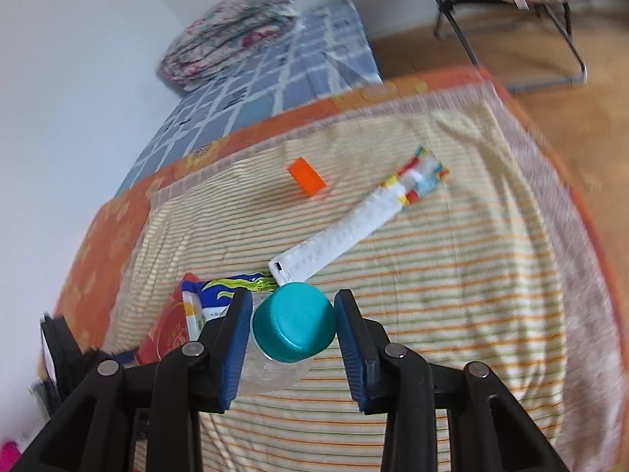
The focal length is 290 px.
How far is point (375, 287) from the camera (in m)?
0.240
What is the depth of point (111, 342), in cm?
37.6
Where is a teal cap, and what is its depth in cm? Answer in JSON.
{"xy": [294, 323], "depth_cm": 10.5}
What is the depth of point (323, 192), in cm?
33.8
